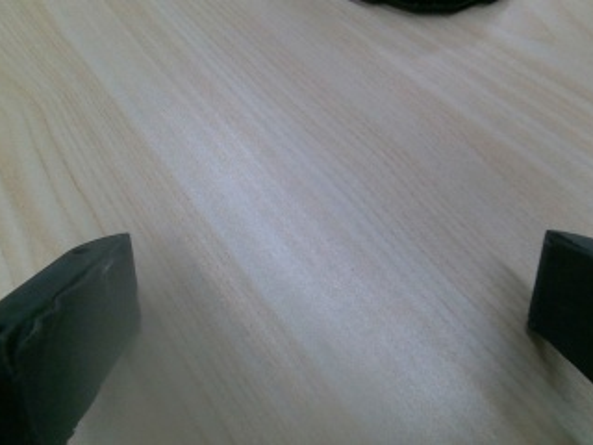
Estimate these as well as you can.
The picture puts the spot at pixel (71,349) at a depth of 6.3 cm.
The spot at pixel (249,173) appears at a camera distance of 11.6 cm.
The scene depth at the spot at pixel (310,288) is 10.0 cm.
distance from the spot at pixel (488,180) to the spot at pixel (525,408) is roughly 5.9 cm
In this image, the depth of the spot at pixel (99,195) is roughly 11.3 cm.
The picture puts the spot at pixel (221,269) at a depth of 10.3 cm.
